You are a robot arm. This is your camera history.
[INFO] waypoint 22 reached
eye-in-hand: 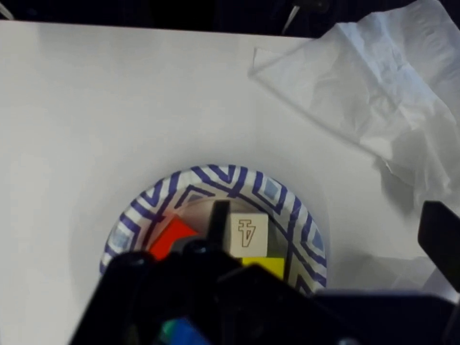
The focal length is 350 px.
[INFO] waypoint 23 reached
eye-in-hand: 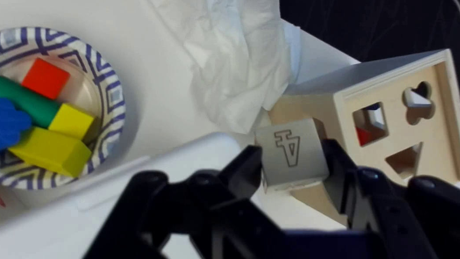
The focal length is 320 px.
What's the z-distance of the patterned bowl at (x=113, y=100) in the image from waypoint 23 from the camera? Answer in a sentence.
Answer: From the look of it, the patterned bowl at (x=113, y=100) in the image from waypoint 23 is 32.3 cm from the camera.
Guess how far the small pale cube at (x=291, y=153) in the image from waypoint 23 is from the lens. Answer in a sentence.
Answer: The depth of the small pale cube at (x=291, y=153) in the image from waypoint 23 is 16.0 cm.
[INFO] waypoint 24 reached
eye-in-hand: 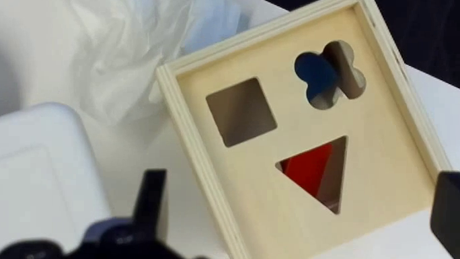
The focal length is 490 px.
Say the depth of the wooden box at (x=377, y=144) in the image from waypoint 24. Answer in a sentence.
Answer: The wooden box at (x=377, y=144) in the image from waypoint 24 sits 30.8 cm from the camera.
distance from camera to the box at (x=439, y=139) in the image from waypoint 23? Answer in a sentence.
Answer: From the look of it, the box at (x=439, y=139) in the image from waypoint 23 is 33.0 cm from the camera.
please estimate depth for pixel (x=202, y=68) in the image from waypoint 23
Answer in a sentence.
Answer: The photo places pixel (x=202, y=68) in the image from waypoint 23 at a depth of 38.1 cm.
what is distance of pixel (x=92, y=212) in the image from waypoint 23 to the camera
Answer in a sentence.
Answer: Relative to the camera, pixel (x=92, y=212) in the image from waypoint 23 sits at a depth of 24.8 cm.
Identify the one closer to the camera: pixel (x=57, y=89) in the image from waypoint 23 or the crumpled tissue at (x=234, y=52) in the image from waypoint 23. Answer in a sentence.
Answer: Of pixel (x=57, y=89) in the image from waypoint 23 and the crumpled tissue at (x=234, y=52) in the image from waypoint 23, the lower depth value goes to pixel (x=57, y=89) in the image from waypoint 23.
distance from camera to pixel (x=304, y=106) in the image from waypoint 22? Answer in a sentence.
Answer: From where the picture was taken, pixel (x=304, y=106) in the image from waypoint 22 is about 28.6 cm away.
